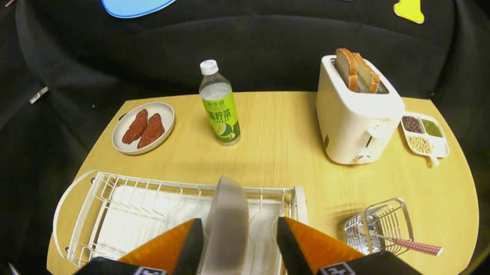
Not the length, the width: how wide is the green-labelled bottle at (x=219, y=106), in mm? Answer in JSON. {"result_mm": 57}
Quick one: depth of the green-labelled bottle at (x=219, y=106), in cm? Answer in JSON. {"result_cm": 35.5}
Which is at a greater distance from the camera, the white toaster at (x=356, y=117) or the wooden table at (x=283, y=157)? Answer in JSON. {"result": "wooden table"}
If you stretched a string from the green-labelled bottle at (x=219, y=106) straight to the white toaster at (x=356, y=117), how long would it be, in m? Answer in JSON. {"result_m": 0.232}
